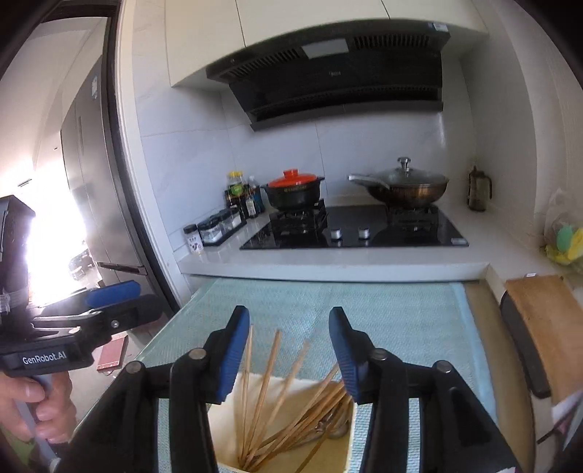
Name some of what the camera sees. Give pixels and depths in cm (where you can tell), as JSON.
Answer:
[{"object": "chopsticks", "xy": [266, 382], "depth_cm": 23.4}, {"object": "wooden cutting board", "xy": [539, 320]}]

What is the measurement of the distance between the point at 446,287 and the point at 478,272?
0.355ft

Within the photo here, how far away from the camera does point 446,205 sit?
0.816 meters

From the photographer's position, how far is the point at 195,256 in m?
0.807

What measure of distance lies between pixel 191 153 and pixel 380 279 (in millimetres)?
885

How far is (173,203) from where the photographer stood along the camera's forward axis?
2.534 ft

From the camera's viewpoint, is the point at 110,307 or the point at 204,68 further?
the point at 204,68

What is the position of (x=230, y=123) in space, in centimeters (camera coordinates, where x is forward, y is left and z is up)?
(104.4, 31.3, 70.0)

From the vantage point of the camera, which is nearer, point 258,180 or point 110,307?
point 110,307

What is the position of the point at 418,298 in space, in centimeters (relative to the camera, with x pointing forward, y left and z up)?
(45.8, -30.8, -11.1)

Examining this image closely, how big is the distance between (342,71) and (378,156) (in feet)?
1.403

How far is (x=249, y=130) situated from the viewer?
3.397 ft

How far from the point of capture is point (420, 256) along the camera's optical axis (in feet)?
1.691

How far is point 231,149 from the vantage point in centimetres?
111.3

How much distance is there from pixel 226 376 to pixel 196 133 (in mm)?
1056

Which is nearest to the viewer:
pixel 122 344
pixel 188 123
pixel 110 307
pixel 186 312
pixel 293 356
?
pixel 110 307

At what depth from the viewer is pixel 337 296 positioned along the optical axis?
1.761ft

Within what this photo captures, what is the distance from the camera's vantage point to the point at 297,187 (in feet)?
2.499
